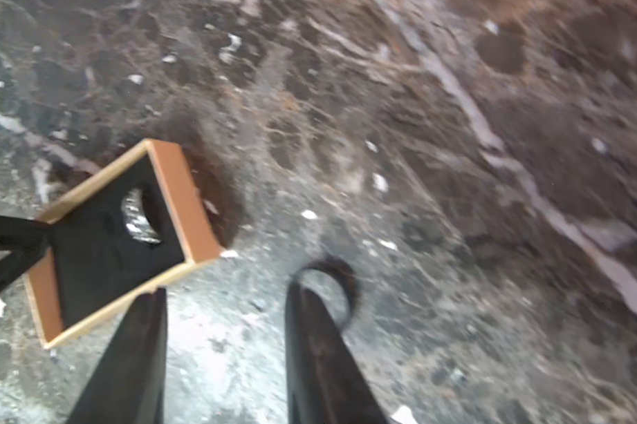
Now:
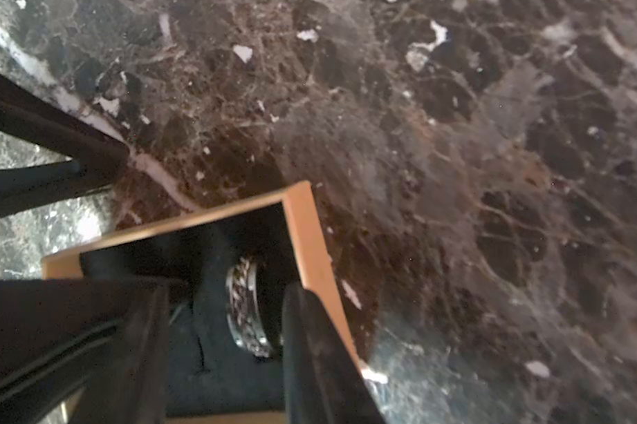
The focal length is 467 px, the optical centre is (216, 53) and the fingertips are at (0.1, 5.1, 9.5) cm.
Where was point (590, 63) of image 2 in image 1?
[305, 36]
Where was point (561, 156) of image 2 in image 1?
[300, 90]
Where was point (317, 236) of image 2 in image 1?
[180, 170]
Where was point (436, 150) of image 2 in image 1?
[242, 105]
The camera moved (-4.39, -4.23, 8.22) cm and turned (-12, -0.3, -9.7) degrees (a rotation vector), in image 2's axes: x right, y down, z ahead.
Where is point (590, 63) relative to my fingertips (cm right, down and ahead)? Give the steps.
Same point in image 1: (305, 36)
Lens distortion: small
With the camera's turn undone = (305, 36) rotated by (12, 0.3, 9.7) degrees = (320, -48)
Parallax in x = 320 - 590 = -270 px
Pixels from centre = 320 - 216 = 104 px
Depth = (focal length · move right - pixels from centre · move ahead) / parallax = (467 · (-4.39) - 104 · 8.22) / (-270) = (-2050.13 - 854.88) / (-270) = -2905.01 / (-270) = 10.8 cm
Right of the camera = (x - centre x) · depth / focal length = (590 - 216) · 10.8 / 467 = 8.6 cm
Down from the camera = (y - centre y) · depth / focal length = (63 - 53) · 10.8 / 467 = 0.2 cm
From the fingertips = (right, down, depth) - fingertips = (8.6, 0.2, 10.8) - (0.1, 5.1, 9.5) = (8.5, -4.9, 1.3) cm
Between the fingers? no
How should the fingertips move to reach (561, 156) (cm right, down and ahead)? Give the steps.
Same point in image 1: (300, 90)
Lens distortion: small
With the camera's turn undone = (300, 90) rotated by (12, 0.3, 9.7) degrees = (304, 6)
Parallax in x = 304 - 561 = -257 px
Pixels from centre = 304 - 216 = 88 px
Depth = (focal length · move right - pixels from centre · move ahead) / parallax = (467 · (-4.39) - 88 · 8.22) / (-257) = (-2050.13 - 723.36) / (-257) = -2773.49 / (-257) = 10.8 cm
Right of the camera ≈ 8.0 cm
Down from the camera ≈ 2.2 cm
From the fingertips = (right, down, depth) - fingertips = (8.0, 2.2, 10.8) - (0.1, 5.1, 9.5) = (7.9, -2.9, 1.3) cm
Between the fingers? no
